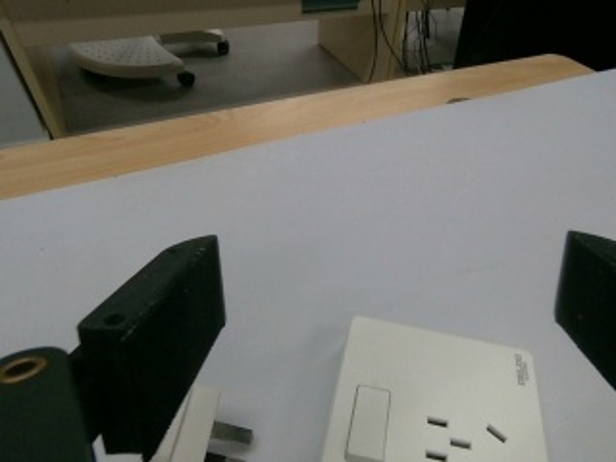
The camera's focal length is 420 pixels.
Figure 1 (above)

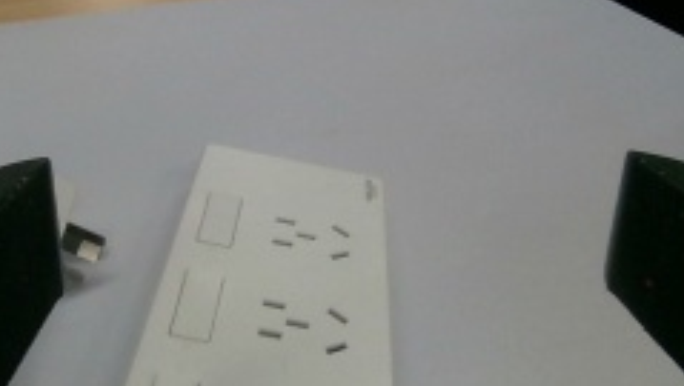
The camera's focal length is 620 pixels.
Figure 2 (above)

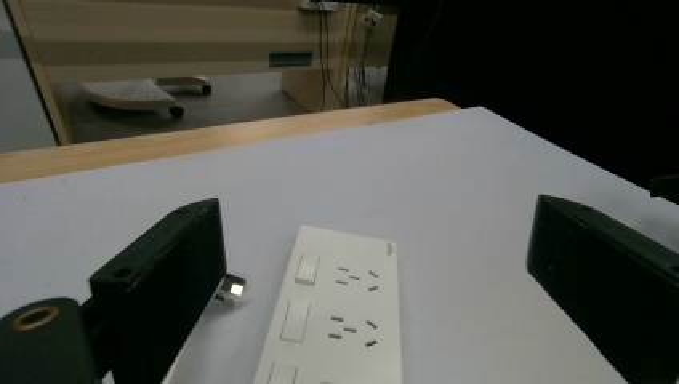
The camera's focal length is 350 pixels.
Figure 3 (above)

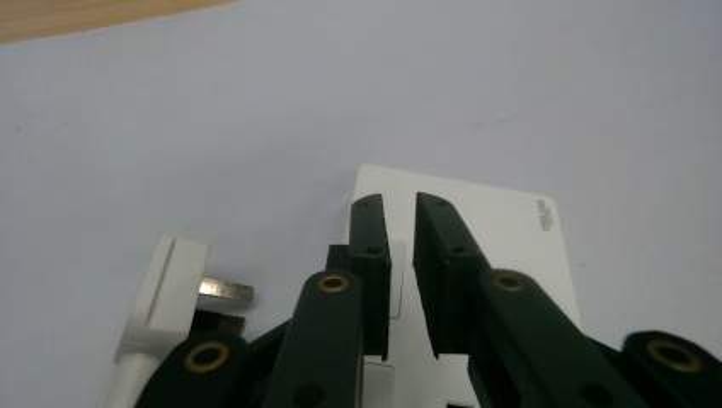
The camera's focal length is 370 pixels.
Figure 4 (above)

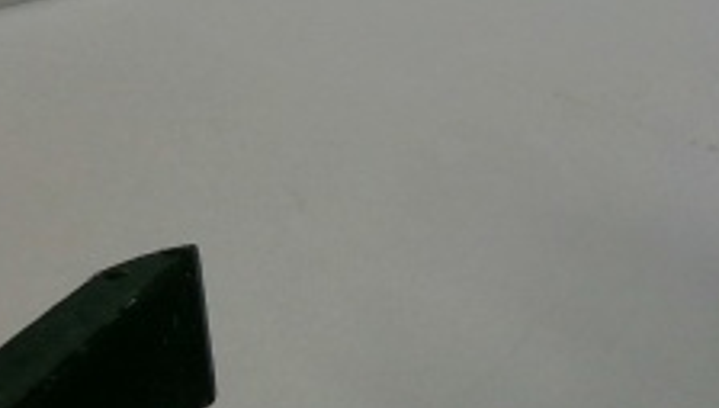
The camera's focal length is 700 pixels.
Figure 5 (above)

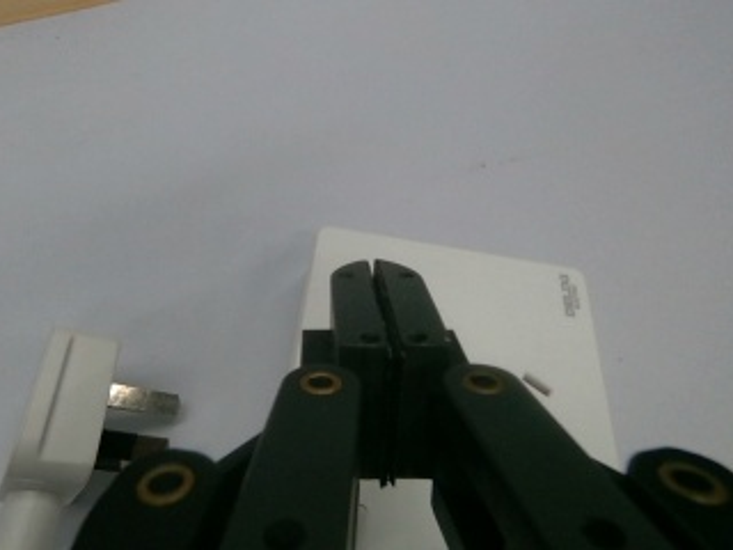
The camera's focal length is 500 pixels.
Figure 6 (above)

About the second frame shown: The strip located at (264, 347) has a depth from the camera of 21 cm.
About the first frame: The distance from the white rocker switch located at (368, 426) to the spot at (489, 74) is 47 cm.
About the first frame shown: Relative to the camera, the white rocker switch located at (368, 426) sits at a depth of 16 cm.
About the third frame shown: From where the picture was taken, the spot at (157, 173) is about 37 cm away.
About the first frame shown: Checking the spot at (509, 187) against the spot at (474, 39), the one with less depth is the spot at (509, 187).
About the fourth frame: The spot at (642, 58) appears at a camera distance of 27 cm.
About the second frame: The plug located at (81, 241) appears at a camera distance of 24 cm.
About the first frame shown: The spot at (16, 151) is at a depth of 35 cm.
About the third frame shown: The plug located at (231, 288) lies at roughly 25 cm from the camera.
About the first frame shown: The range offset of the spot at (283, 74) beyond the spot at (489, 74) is 135 cm.
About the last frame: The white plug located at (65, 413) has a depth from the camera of 10 cm.
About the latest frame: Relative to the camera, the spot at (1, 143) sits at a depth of 18 cm.
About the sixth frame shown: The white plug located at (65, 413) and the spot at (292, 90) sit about 17 cm from each other.
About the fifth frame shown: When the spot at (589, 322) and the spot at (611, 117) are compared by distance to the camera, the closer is the spot at (589, 322).
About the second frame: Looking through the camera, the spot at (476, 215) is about 33 cm away.
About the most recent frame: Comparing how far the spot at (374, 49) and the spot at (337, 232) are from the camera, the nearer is the spot at (337, 232).
